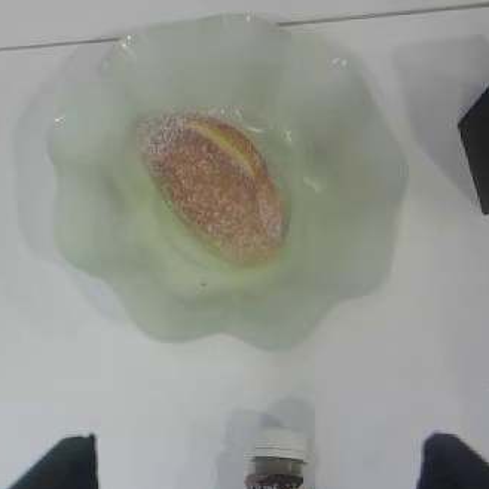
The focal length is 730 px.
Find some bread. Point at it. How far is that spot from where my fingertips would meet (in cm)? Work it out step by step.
Where the fingertips would meet: at (258, 488), depth: about 12.0 cm
Bread: at (205, 167), depth: about 42.8 cm
Ahead = object depth - fingertip depth = 42.8 - 12.0 = 30.8 cm
Right of the fingertips: about -2.5 cm
Down from the fingertips: about -10.7 cm
Distance = sqrt(ahead^2 + right^2 + down^2) = sqrt(30.8^2 + (-2.5)^2 + (-10.7)^2) = 32.7 cm
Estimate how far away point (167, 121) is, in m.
0.45
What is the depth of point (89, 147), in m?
0.45
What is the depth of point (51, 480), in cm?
10.0
